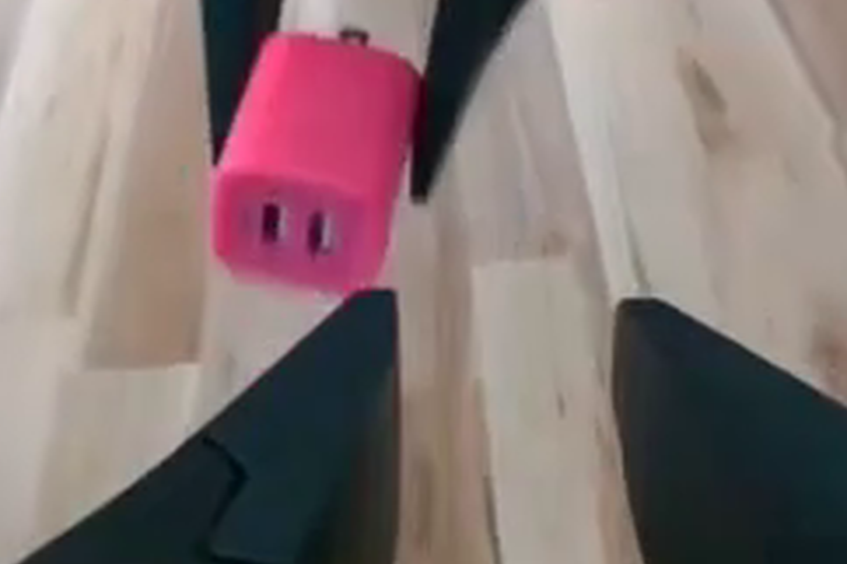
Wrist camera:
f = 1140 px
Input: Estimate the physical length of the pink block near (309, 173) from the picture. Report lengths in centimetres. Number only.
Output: 4.9
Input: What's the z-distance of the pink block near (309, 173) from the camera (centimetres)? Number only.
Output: 20.0
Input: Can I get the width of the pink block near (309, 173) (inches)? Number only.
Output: 1.2
